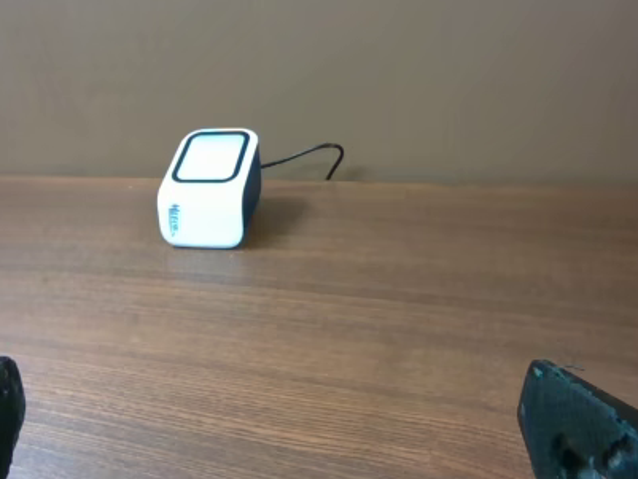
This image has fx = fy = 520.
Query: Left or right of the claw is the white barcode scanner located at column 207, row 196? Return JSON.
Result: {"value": "left"}
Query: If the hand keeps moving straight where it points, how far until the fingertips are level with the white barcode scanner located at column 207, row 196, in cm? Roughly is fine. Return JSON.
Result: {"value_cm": 39}
